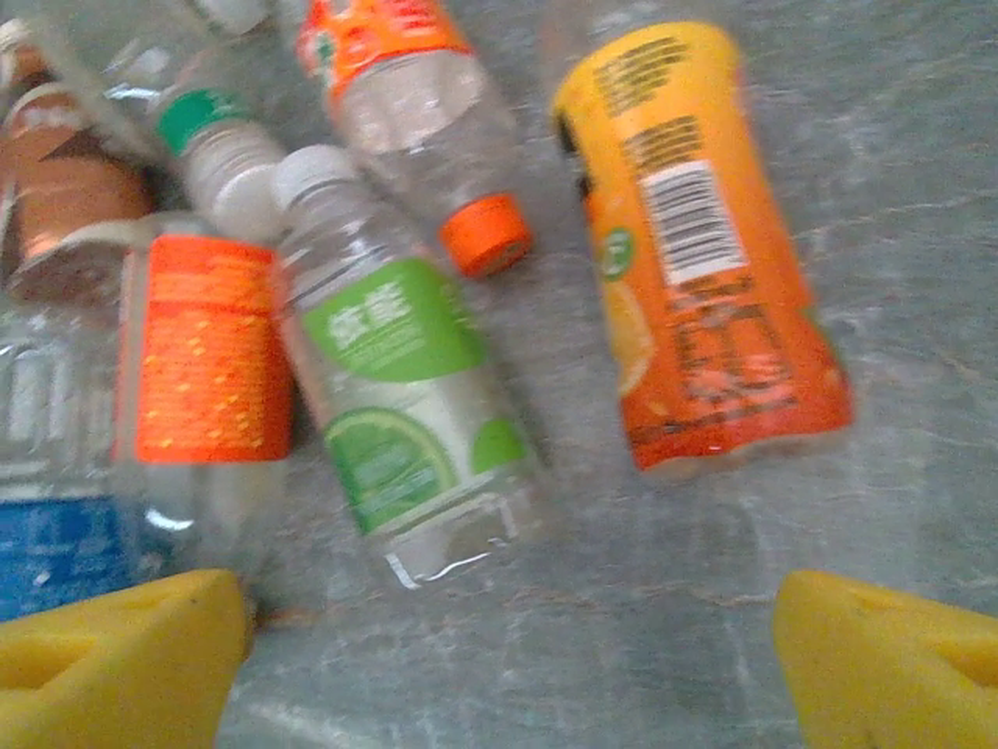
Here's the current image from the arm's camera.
Operator: If this photo were turned upside down, would the orange-labelled bottle located at [702, 266] show up to the right or left of the green-labelled bottle located at [406, 406]?
Robot: left
Operator: If I want to set a napkin beside the orange-labelled bottle located at [702, 266] on the side away from the orange-capped bottle located at [414, 110], which side of the orange-labelled bottle located at [702, 266] is that in the image, left or right?
Robot: right
